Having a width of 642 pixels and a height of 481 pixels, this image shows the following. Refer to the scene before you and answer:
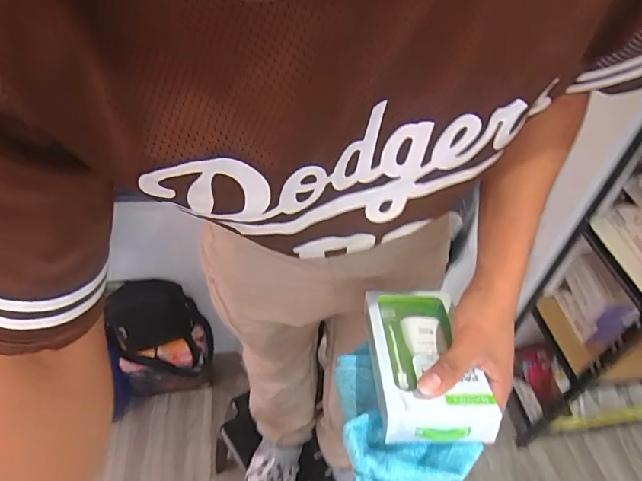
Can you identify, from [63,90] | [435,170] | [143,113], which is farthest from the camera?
[435,170]

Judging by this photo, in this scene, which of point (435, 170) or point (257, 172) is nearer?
point (257, 172)

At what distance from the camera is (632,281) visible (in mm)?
1064

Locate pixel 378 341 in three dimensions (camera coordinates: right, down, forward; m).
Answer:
(0.054, 0.095, 0.437)

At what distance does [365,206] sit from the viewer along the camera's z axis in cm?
34.5

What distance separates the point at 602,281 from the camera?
1.23 m

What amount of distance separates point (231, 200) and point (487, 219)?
10.75 inches

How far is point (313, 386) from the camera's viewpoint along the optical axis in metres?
1.02

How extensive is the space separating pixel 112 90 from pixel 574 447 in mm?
1768

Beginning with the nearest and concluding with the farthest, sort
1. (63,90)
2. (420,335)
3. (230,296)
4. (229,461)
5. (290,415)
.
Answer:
(63,90) < (420,335) < (230,296) < (290,415) < (229,461)

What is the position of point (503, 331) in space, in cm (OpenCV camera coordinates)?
(16.1, 8.0, 40.8)

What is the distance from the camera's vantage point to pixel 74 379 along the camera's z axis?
364 millimetres

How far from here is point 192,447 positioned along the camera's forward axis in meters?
1.50

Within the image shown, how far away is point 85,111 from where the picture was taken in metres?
0.22

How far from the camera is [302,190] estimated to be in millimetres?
300

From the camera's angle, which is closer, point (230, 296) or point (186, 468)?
point (230, 296)

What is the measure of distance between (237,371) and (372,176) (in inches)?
54.60

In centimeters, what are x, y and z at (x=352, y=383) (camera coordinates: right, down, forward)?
(3.1, 13.9, 45.2)

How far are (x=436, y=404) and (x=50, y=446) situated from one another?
29.6 cm

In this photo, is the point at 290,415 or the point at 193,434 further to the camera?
the point at 193,434

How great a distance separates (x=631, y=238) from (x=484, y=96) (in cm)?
104.6

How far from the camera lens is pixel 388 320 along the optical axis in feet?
1.57

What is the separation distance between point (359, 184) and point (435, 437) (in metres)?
0.21
